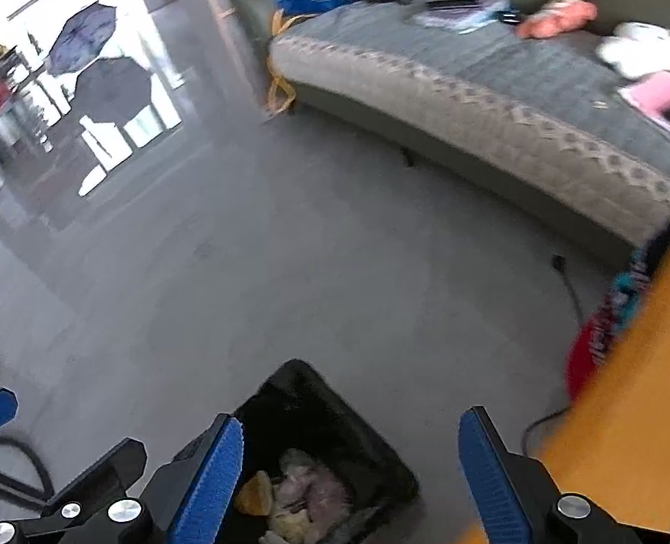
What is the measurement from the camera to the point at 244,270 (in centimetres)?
130.1

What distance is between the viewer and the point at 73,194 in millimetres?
2020

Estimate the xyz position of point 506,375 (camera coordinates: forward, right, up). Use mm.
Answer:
(902, 367, -218)

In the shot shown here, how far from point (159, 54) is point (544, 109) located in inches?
129.01

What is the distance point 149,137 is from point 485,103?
182.3 centimetres

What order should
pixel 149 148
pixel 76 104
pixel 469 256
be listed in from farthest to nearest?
1. pixel 76 104
2. pixel 149 148
3. pixel 469 256

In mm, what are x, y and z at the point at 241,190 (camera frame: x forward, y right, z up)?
(1554, -328, 291)

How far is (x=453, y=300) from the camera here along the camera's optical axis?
1055mm

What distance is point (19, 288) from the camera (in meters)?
1.64

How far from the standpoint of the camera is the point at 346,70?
1.13 metres

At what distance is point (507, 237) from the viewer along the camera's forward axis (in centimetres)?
112.2

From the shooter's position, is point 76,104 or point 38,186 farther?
point 76,104

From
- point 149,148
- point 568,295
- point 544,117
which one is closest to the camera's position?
point 544,117

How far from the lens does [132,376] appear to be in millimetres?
1161

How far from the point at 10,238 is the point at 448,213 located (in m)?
2.21

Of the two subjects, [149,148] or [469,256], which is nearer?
[469,256]

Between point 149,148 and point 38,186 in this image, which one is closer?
point 149,148

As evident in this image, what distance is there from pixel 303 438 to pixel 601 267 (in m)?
0.81

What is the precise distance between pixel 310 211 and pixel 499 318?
26.14 inches

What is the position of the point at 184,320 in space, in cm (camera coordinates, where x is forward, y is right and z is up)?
(124.2, -43.0, -13.5)

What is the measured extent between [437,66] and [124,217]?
1336 mm

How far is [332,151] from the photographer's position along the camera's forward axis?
1.54 metres

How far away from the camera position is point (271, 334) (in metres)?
1.13
